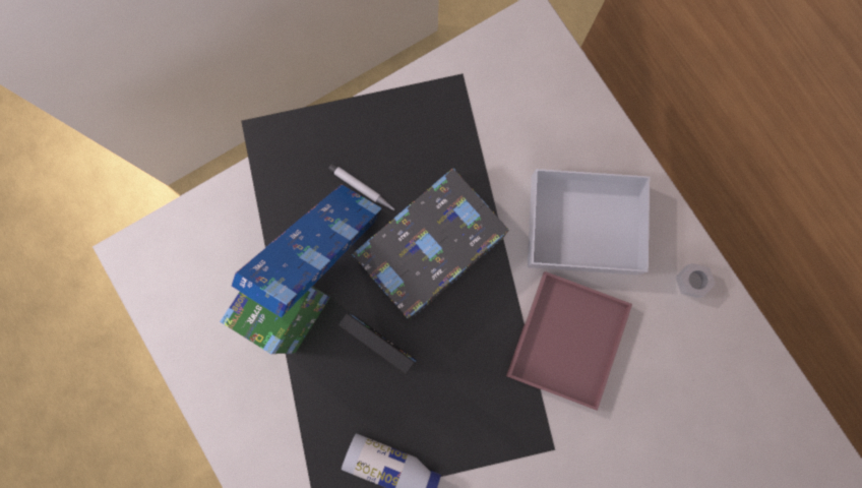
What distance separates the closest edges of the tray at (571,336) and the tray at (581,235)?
Around 5 millimeters.
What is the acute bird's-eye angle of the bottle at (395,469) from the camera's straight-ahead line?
Around 70°.
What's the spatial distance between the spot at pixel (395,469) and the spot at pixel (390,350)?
Around 163 millimeters.
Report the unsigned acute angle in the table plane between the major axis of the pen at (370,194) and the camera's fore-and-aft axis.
Around 57°.
